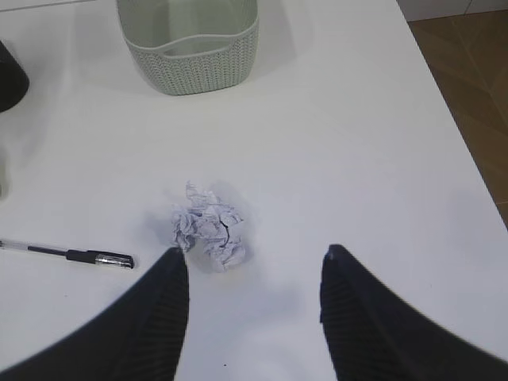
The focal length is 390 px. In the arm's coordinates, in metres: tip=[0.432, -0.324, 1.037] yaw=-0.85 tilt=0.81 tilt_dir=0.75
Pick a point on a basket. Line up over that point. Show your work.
Basket: at (194, 47)
Spot straight below the gripper: (256, 309)
Error right in the image: about -0.059 m
Error up in the image: about 0.257 m
Image right, in the arm's axes = (cos(yaw), sin(yaw)) = (cos(-0.85), sin(-0.85)) = (0.660, -0.751)
Image up, in the arm's axes = (-sin(yaw), cos(yaw)) = (0.751, 0.660)
Move = error right * image right + error up * image up = -0.059 * (0.660, -0.751) + 0.257 * (0.751, 0.660) = (0.154, 0.214) m
New position = tip + move = (0.432, -0.324) + (0.154, 0.214) = (0.586, -0.110) m
Length of the move = sqrt(0.154^2 + 0.214^2) = 0.264 m
Lined up to begin with (within 0.02 m)? 0.264 >= 0.02, so no
